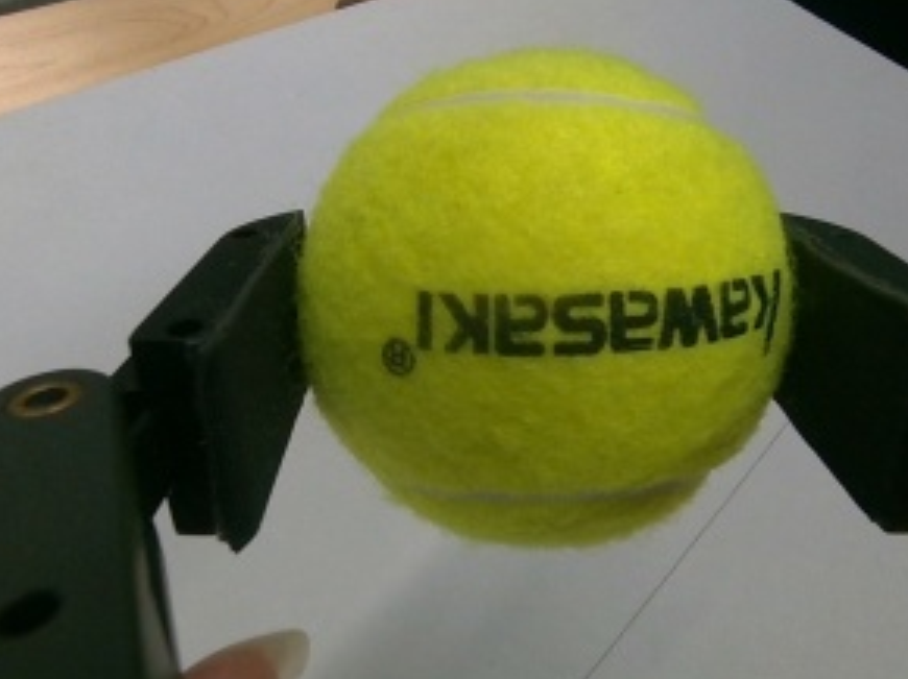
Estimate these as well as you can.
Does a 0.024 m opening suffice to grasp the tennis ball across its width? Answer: no
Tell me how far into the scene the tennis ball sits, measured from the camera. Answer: around 0.062 m
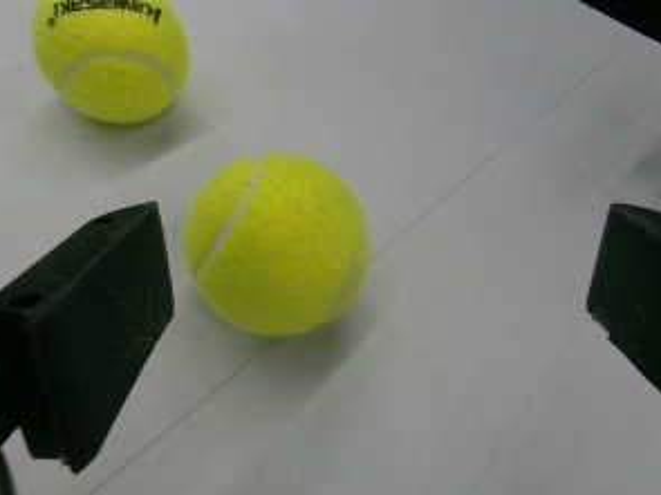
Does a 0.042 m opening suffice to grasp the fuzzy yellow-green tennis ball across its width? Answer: no
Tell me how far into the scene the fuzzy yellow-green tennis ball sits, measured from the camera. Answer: around 0.150 m
